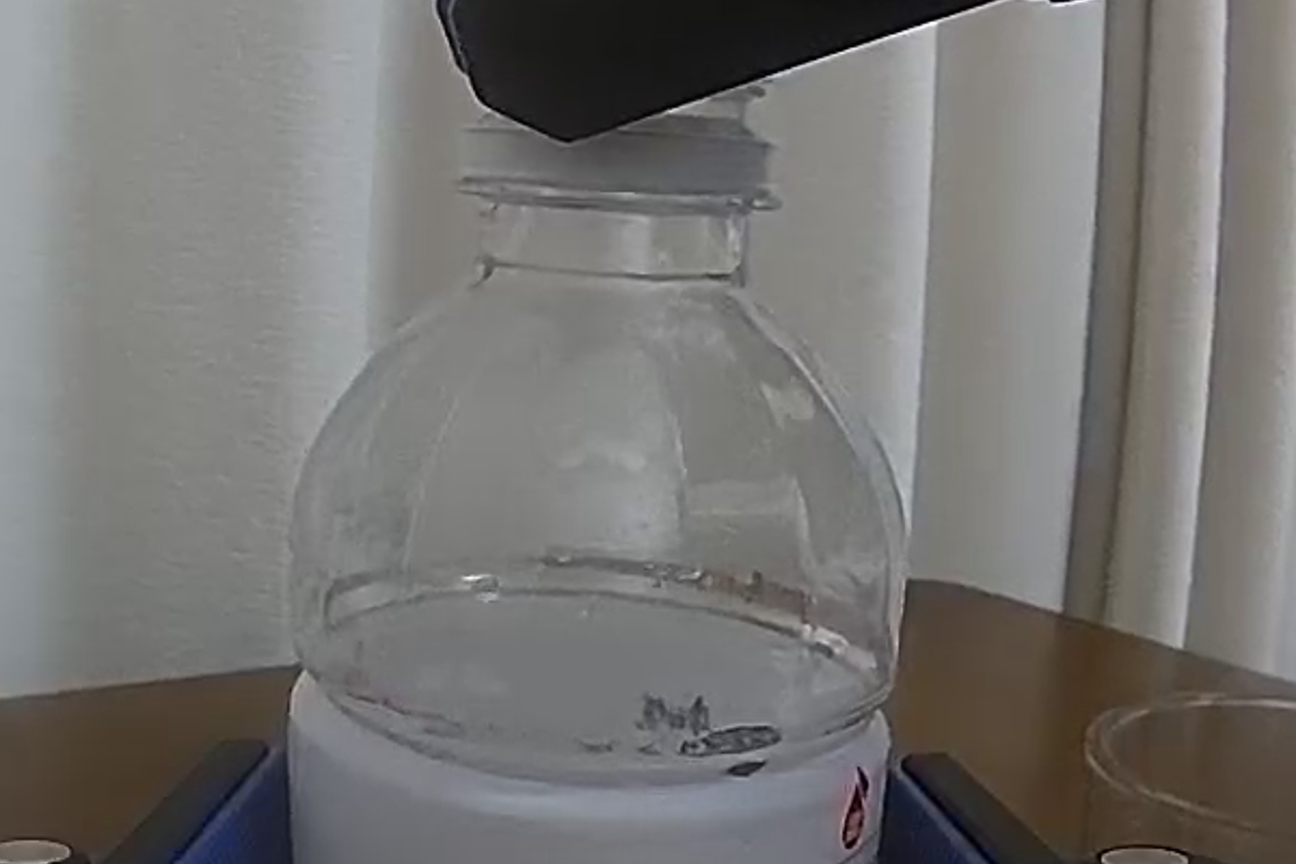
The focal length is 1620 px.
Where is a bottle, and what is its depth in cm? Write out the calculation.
Position in the image: (601, 547)
Endpoints: (302, 659), (891, 666)
Size in the image = sqrt((891 - 302)**2 + (666 - 659)**2) = 589 px
Actual size ~ 5.2 cm
Depth = focal length * actual size / size in the image = 1620 * 5.2 / 589 = 14.3 cm
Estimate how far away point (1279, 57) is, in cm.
71.2
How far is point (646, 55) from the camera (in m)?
0.128
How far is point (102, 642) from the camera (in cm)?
51.8
